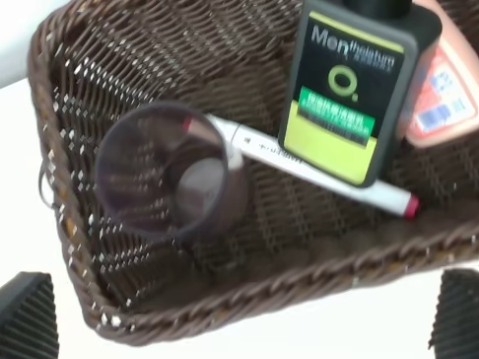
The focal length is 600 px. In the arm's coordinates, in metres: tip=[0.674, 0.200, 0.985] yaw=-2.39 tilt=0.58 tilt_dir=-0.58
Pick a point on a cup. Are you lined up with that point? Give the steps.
Cup: at (171, 181)
Going straight down, the gripper lands at: (292, 257)
Error right in the image ≈ -0.083 m
Error up in the image ≈ 0.047 m
Image right, in the arm's axes = (cos(yaw), sin(yaw)) = (cos(-2.39), sin(-2.39)) = (-0.731, -0.683)
Image up, in the arm's axes = (-sin(yaw), cos(yaw)) = (0.683, -0.731)
Move = error right × image right + error up × image up = -0.083 × (-0.731, -0.683) + 0.047 × (0.683, -0.731) = (0.093, 0.022) m
Target = tip + move = (0.674, 0.200) + (0.093, 0.022) = (0.767, 0.222) m
Length of the move = √(0.093² + 0.022²) = 0.096 m
Lined up (within 0.02 m)? 0.096 ≥ 0.02, so no
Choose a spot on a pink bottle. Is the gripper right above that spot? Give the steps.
Pink bottle: at (458, 98)
Going straight down, the gripper lands at: (292, 257)
Error right in the image ≈ 0.089 m
Error up in the image ≈ 0.082 m
Image right, in the arm's axes = (cos(yaw), sin(yaw)) = (cos(-2.39), sin(-2.39)) = (-0.731, -0.683)
Image up, in the arm's axes = (-sin(yaw), cos(yaw)) = (0.683, -0.731)
Move = error right × image right + error up × image up = 0.089 × (-0.731, -0.683) + 0.082 × (0.683, -0.731) = (-0.009, -0.121) m
Target = tip + move = (0.674, 0.200) + (-0.009, -0.121) = (0.665, 0.079) m
Length of the move = √((-0.009)² + (-0.121)²) = 0.121 m
Lined up (within 0.02 m)? 0.121 ≥ 0.02, so no
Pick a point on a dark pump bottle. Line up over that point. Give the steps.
Dark pump bottle: at (367, 41)
Going straight down, the gripper lands at: (292, 257)
Error right in the image ≈ 0.040 m
Error up in the image ≈ 0.103 m
Image right, in the arm's axes = (cos(yaw), sin(yaw)) = (cos(-2.39), sin(-2.39)) = (-0.731, -0.683)
Image up, in the arm's axes = (-sin(yaw), cos(yaw)) = (0.683, -0.731)
Move = error right × image right + error up × image up = 0.040 × (-0.731, -0.683) + 0.103 × (0.683, -0.731) = (0.041, -0.103) m
Target = tip + move = (0.674, 0.200) + (0.041, -0.103) = (0.715, 0.097) m
Length of the move = √(0.041² + (-0.103)²) = 0.111 m
Lined up already (within 0.02 m)? 0.111 ≥ 0.02, so no
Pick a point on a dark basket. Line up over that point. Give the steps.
Dark basket: at (196, 31)
Going straight down, the gripper lands at: (292, 257)
Error right in the image ≈ -0.058 m
Error up in the image ≈ 0.139 m
Image right, in the arm's axes = (cos(yaw), sin(yaw)) = (cos(-2.39), sin(-2.39)) = (-0.731, -0.683)
Image up, in the arm's axes = (-sin(yaw), cos(yaw)) = (0.683, -0.731)
Move = error right × image right + error up × image up = -0.058 × (-0.731, -0.683) + 0.139 × (0.683, -0.731) = (0.137, -0.062) m
Target = tip + move = (0.674, 0.200) + (0.137, -0.062) = (0.811, 0.138) m
Length of the move = √(0.137² + (-0.062)²) = 0.150 m
Lined up already (within 0.02 m)? 0.150 ≥ 0.02, so no
